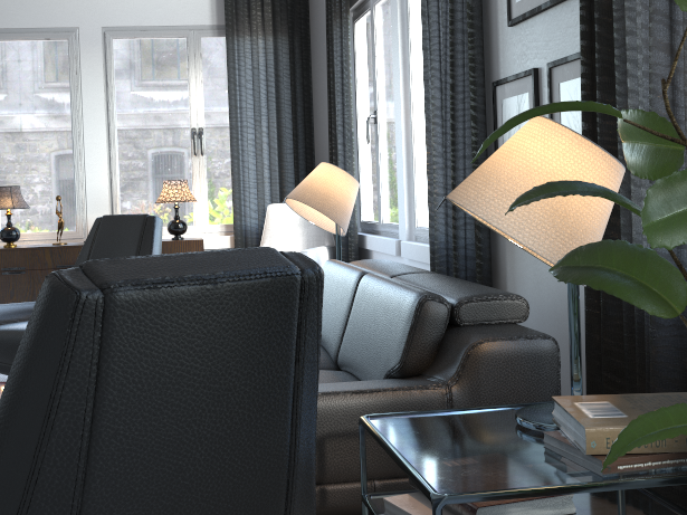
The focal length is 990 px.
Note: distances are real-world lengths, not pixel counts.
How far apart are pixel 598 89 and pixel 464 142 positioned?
4.26 ft

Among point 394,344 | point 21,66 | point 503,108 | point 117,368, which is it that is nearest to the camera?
point 117,368

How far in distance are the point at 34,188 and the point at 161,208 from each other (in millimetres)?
879

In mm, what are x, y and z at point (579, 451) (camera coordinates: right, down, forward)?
(399, 329, 1719)

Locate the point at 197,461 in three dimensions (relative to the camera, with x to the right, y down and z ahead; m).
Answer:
(-0.18, 0.26, 1.25)

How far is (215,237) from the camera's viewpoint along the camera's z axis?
6.86m

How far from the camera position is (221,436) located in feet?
4.14

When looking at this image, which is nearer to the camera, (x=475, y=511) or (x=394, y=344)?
(x=475, y=511)

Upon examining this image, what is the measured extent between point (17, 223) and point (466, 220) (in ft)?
12.6

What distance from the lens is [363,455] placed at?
2117mm

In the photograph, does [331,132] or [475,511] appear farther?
[331,132]

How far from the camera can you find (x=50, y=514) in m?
1.17

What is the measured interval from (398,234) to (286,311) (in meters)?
4.43

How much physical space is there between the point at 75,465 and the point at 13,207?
5.38 metres

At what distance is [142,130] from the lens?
681 cm

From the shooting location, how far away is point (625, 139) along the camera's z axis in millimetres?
1231

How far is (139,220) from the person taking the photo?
461 cm

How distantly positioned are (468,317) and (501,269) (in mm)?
1413

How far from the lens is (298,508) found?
55.8 inches

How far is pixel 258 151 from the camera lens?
6.79m

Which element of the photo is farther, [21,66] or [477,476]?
[21,66]

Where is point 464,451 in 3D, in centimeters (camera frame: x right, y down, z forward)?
(22, 35, 182)

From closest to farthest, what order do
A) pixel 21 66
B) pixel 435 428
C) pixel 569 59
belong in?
pixel 435 428 → pixel 569 59 → pixel 21 66
